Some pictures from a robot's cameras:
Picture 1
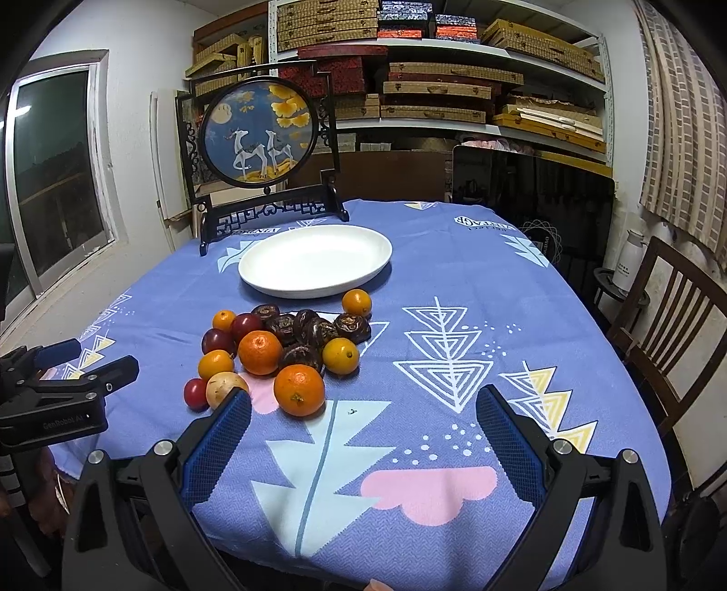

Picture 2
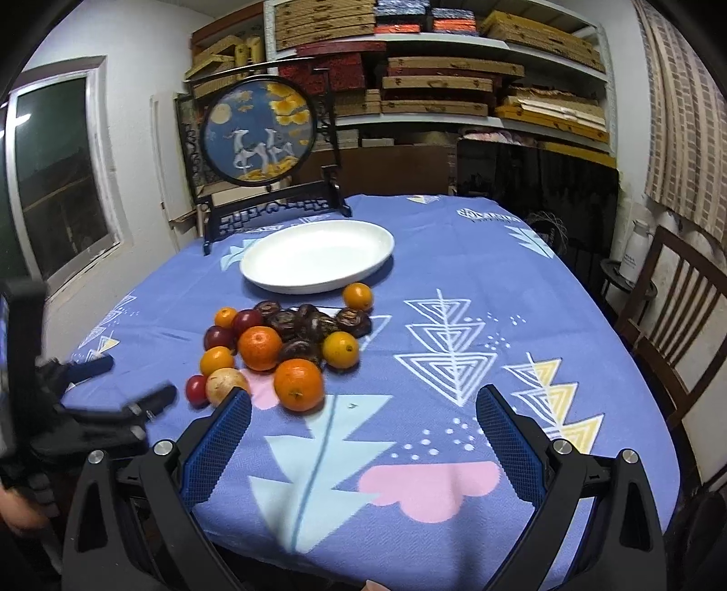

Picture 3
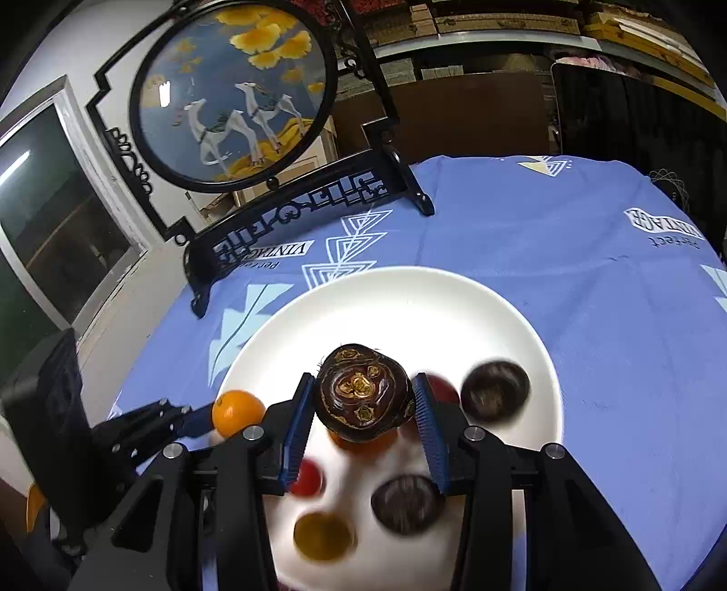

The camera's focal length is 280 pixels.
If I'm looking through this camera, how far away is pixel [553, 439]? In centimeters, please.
Approximately 11.6 cm.

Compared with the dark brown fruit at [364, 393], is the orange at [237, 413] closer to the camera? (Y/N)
N.

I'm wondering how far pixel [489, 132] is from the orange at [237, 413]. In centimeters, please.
Approximately 109.2 cm.

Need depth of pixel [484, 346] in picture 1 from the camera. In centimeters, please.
Approximately 29.4 cm.

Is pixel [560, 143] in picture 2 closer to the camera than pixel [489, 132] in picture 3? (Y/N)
N.

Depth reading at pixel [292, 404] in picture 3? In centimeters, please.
Approximately 9.7 cm.

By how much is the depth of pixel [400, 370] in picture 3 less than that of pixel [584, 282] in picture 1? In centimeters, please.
114.7 cm.

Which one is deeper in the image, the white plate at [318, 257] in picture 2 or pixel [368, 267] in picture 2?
The white plate at [318, 257] in picture 2.

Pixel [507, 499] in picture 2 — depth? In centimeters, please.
Approximately 13.8 cm.

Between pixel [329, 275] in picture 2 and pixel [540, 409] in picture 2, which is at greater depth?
Pixel [329, 275] in picture 2.

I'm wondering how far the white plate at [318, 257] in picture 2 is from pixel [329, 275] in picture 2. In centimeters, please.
Approximately 7.6 cm.

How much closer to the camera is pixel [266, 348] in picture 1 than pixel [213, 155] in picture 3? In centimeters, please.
4.4 cm.

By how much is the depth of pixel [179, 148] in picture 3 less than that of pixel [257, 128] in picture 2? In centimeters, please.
27.1 cm.

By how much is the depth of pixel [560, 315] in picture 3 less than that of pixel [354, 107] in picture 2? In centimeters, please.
93.5 cm.

